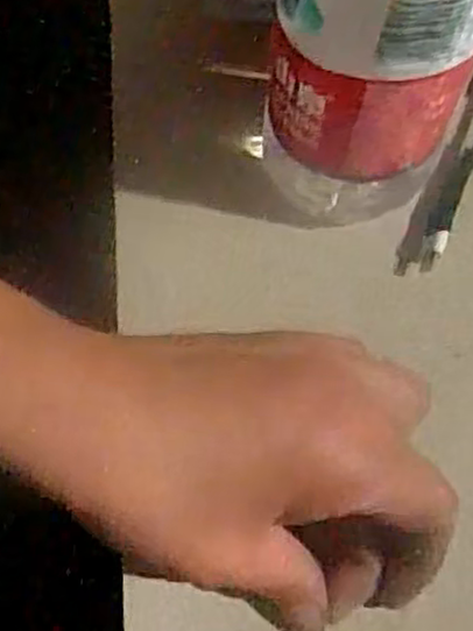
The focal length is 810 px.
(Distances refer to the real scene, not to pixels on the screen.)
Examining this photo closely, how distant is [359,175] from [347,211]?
36 mm

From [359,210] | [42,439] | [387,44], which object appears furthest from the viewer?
[359,210]

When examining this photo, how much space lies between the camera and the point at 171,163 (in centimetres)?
33.4

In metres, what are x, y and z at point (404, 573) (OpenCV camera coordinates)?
(0.051, 0.079, 0.252)

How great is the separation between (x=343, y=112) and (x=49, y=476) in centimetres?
13.8

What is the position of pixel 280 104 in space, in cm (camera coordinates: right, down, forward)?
(1.4, -6.8, 26.9)

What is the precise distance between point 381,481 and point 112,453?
7.1 centimetres

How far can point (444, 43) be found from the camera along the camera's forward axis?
0.733 ft

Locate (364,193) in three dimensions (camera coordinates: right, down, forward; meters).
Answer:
(0.047, -0.046, 0.314)

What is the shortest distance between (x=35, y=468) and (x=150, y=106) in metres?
0.19

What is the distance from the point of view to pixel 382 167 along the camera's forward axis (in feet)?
0.91

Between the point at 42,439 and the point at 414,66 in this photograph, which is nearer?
the point at 42,439

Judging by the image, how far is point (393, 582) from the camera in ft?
0.84

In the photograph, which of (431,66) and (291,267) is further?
(291,267)

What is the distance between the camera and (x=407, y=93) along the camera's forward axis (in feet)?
0.80

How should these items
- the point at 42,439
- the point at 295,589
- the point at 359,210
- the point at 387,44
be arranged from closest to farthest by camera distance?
the point at 42,439 < the point at 387,44 < the point at 295,589 < the point at 359,210

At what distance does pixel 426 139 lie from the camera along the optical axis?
0.27 metres

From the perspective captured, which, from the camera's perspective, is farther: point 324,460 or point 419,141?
point 419,141

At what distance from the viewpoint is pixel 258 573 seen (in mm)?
233

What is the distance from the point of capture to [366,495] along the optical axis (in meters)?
0.22

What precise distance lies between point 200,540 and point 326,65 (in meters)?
0.14

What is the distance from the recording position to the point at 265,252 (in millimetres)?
332

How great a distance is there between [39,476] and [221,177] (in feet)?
0.54
